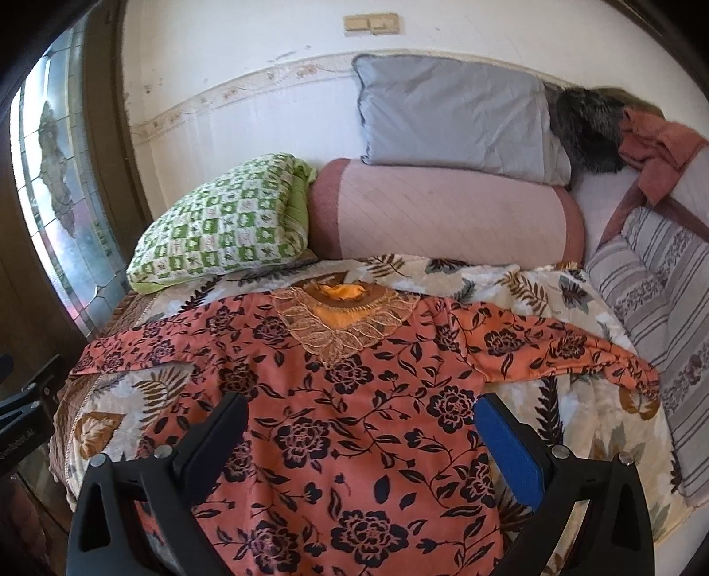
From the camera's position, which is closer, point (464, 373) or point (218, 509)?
point (218, 509)

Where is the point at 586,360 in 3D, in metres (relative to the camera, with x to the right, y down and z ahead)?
(0.381, 0.081, 0.334)

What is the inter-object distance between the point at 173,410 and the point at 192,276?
378 mm

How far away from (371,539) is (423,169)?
0.779 metres

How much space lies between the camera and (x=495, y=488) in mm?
247

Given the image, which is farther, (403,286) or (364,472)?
(403,286)

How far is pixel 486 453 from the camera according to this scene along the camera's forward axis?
0.898 feet

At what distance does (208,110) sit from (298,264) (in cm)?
78.0

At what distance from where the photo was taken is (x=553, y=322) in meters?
0.423

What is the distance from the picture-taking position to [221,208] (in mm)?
556

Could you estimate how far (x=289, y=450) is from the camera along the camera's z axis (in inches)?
11.65

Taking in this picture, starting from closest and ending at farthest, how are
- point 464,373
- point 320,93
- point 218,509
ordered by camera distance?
1. point 218,509
2. point 464,373
3. point 320,93

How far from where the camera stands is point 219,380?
0.359 metres

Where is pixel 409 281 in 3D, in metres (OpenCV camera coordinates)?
(0.109, -0.067, 0.581)

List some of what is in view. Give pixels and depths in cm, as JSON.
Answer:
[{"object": "matt printed-cloth blouse", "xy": [355, 421], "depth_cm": 33.4}]

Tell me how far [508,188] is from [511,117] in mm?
226

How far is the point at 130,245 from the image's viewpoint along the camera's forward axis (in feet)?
2.801

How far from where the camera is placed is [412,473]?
26.5 cm
